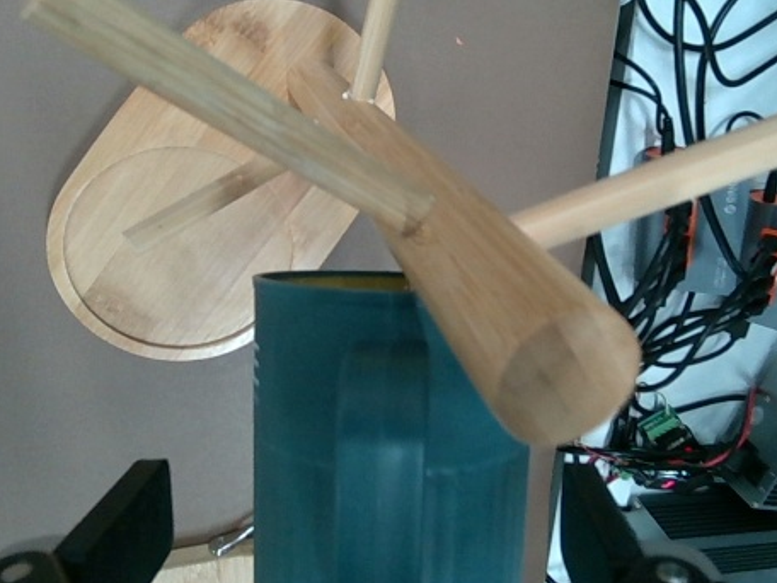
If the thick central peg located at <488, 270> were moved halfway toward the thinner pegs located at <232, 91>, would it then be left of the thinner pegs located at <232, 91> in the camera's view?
No
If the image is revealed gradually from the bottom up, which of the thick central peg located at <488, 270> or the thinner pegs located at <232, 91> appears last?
The thinner pegs
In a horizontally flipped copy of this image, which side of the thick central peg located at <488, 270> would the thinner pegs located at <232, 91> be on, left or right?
Right
